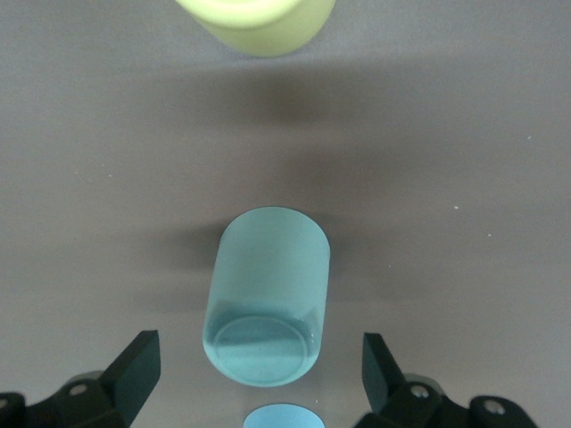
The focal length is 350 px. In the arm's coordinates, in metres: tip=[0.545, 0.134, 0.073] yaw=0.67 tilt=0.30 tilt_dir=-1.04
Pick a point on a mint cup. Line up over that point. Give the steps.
Mint cup: pixel (268, 299)
Going straight down, the gripper lands at: (265, 340)
Offset right in the image ≈ 0.003 m
Offset up in the image ≈ 0.025 m
Image right, in the arm's axes = (cos(yaw), sin(yaw)) = (cos(0.67), sin(0.67)) = (0.784, 0.621)
Image up, in the arm's axes = (-sin(yaw), cos(yaw)) = (-0.621, 0.784)
Move = offset right × image right + offset up × image up = 0.003 × (0.784, 0.621) + 0.025 × (-0.621, 0.784) = (-0.013, 0.021) m
New position = tip + move = (0.545, 0.134) + (-0.013, 0.021) = (0.532, 0.155) m
Distance to move = √((-0.013)² + 0.021²) = 0.025 m
Lined up to begin with (within 0.02 m)? 0.025 ≥ 0.02, so no
